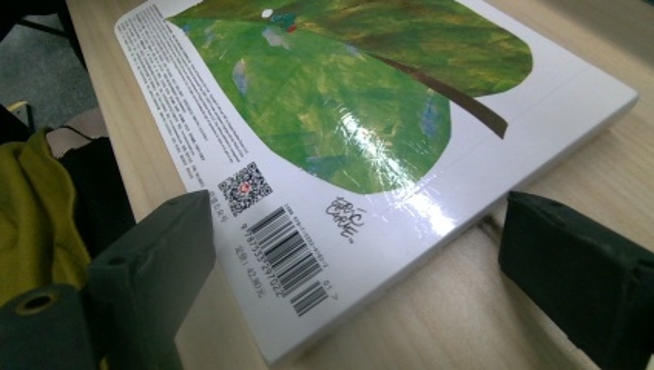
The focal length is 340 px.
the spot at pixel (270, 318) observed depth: 8.3 cm
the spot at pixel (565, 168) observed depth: 10.8 cm
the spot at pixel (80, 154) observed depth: 22.0 cm
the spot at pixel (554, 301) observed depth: 6.9 cm
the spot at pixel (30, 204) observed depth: 20.6 cm
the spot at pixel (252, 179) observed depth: 10.2 cm
